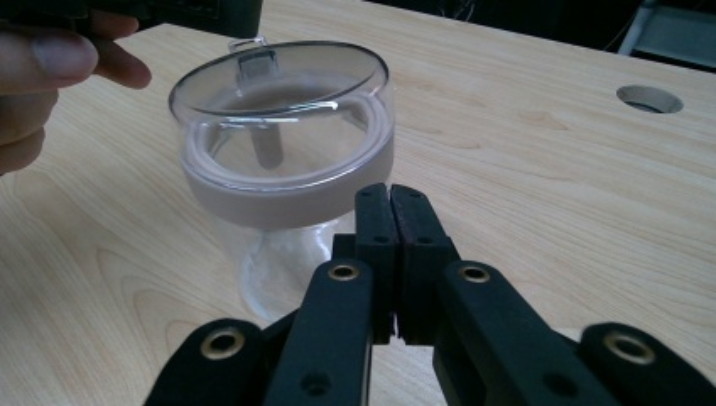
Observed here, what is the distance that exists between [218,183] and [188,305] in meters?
0.102

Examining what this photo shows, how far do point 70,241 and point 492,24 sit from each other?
5.518 feet

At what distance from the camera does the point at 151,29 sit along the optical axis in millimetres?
478

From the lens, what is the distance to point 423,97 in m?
0.331

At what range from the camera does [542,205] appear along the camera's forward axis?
0.230 meters

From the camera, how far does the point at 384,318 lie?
0.259 feet

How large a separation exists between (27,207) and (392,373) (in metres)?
0.260

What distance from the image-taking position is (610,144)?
0.273 m

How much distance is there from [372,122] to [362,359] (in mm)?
98

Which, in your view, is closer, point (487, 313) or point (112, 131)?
point (487, 313)

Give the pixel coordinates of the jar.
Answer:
[287, 144]

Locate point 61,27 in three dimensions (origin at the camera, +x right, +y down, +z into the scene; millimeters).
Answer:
(-102, -60, 126)

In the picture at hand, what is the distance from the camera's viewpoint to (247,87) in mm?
155

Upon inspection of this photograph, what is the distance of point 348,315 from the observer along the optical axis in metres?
0.060

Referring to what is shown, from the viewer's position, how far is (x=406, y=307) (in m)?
0.079

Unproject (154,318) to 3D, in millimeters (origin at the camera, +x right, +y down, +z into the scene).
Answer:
(-101, 58, 182)

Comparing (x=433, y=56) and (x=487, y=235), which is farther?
(x=433, y=56)

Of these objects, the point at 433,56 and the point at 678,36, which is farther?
the point at 678,36
